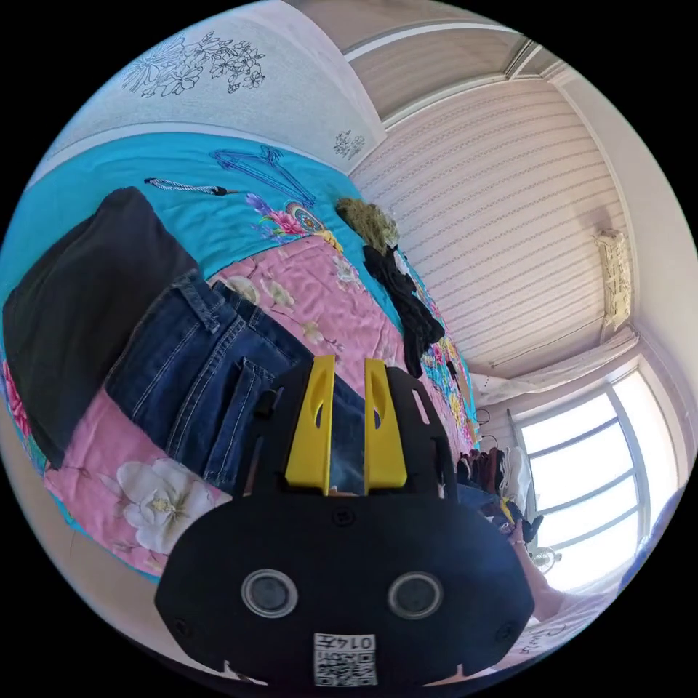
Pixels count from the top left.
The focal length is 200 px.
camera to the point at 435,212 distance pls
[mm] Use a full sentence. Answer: Looking through the camera, the point at 435,212 is about 1267 millimeters away.
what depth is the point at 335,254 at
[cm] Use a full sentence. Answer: Measured from the camera, the point at 335,254 is 58.5 centimeters away.
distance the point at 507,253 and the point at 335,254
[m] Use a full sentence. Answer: The distance of the point at 507,253 from the point at 335,254 is about 1.566 meters.
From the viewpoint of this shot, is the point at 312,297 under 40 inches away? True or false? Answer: true
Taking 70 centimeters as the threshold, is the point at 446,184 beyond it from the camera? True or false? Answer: true
